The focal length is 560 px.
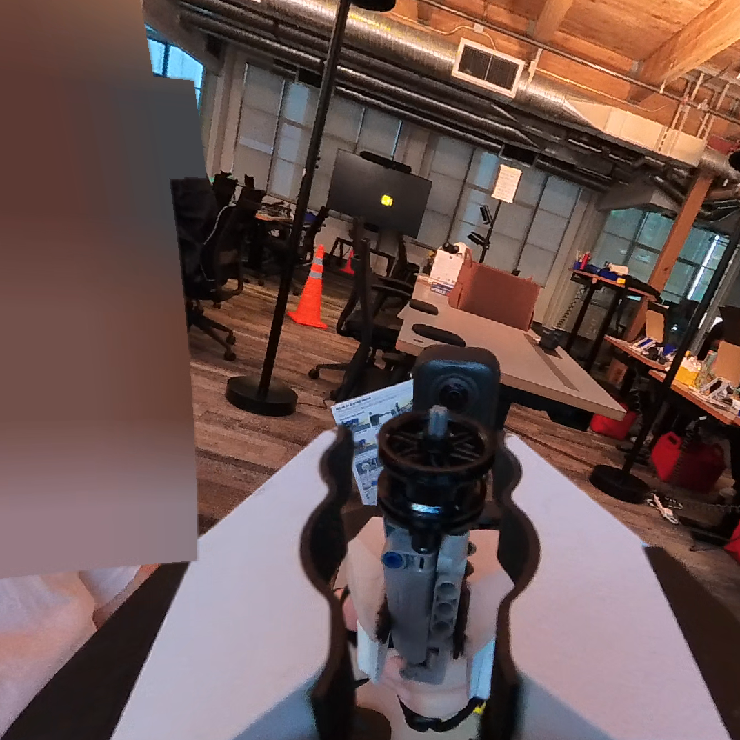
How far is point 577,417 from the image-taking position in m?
1.837

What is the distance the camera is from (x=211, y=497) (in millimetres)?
2060

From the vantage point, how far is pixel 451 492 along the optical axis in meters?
0.135

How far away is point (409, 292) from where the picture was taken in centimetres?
365.3

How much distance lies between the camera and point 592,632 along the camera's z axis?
6.8 cm

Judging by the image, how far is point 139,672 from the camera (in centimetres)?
6.9
